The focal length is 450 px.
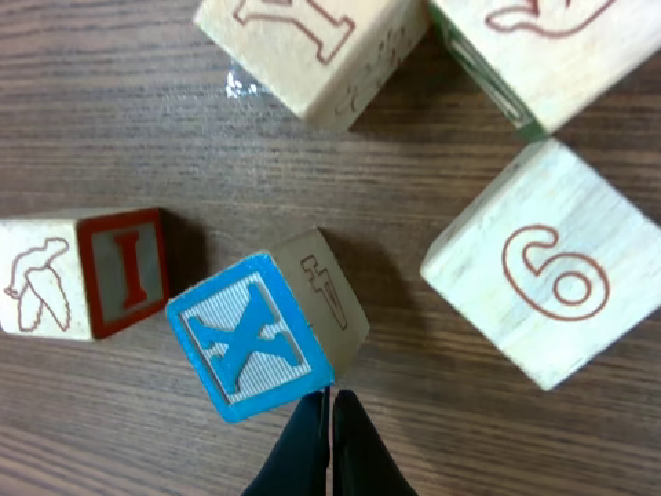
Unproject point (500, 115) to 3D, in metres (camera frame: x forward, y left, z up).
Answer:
(0.097, -0.037, 0.029)

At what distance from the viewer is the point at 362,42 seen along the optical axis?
0.07 m

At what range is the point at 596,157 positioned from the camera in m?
0.09

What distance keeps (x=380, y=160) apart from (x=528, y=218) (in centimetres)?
4.4

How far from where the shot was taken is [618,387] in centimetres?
9.9

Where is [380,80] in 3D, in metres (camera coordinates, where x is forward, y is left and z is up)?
(0.094, -0.011, 0.035)

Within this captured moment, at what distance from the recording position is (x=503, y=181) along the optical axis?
7.9 centimetres

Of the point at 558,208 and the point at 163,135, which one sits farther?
the point at 163,135

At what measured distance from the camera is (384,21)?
7.3cm

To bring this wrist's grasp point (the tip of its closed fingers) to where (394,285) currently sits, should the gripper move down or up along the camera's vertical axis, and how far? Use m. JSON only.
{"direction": "up", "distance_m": 0.025}

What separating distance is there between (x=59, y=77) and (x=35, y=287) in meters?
0.07

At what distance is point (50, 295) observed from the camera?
10.6cm

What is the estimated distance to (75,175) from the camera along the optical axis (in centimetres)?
13.5

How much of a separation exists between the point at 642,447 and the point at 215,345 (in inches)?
3.86

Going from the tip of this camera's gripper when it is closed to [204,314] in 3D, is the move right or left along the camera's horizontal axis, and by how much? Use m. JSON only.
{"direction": "left", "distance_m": 0.026}

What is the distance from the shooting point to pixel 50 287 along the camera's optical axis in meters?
0.10

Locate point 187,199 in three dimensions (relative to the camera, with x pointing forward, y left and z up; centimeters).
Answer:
(12.4, 4.0, 1.4)

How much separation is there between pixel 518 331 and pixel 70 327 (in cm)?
9.8

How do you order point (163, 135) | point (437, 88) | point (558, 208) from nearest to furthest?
point (558, 208)
point (437, 88)
point (163, 135)

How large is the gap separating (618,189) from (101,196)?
0.445 feet

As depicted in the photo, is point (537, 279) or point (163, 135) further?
point (163, 135)

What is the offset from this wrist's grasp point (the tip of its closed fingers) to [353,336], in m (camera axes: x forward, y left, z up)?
(0.007, -0.005, 0.014)

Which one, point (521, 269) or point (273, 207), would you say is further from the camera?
point (273, 207)

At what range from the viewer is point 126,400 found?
14.6 centimetres

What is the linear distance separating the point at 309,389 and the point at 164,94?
8.7 centimetres

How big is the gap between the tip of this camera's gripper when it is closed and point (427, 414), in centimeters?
3.3

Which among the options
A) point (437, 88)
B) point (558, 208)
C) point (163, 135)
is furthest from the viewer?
point (163, 135)
